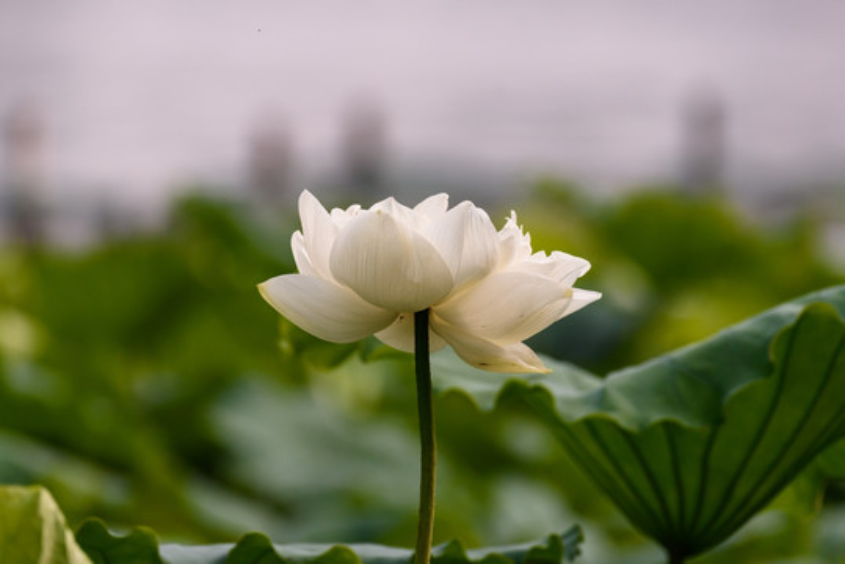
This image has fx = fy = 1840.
| longest extent of the white lotus flower | 20 centimetres. |
| estimated 3D distance, the white lotus flower seen at <425, 276> to the pink-tinged petal seen at <507, 306> | 5 centimetres. |
| the pink-tinged petal seen at <507, 306> breadth | 4 centimetres. |
| the pink-tinged petal seen at <507, 306> depth value | 108 centimetres. |
